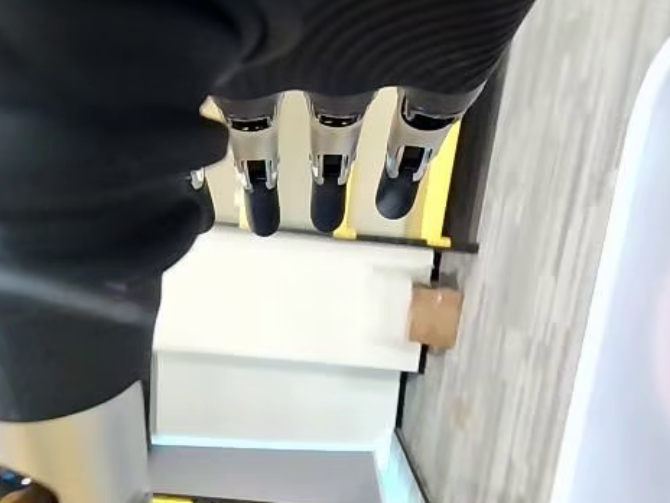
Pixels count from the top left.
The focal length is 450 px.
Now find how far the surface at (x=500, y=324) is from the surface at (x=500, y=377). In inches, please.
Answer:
Somewhere around 7.7 in.
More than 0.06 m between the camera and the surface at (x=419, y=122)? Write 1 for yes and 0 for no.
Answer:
1
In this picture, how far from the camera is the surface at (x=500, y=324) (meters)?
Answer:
The camera is 1.726 m from the surface at (x=500, y=324).
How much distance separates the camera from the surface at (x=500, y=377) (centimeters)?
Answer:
Estimated at 166.9 cm.
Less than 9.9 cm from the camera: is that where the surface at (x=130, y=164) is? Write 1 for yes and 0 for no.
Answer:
1
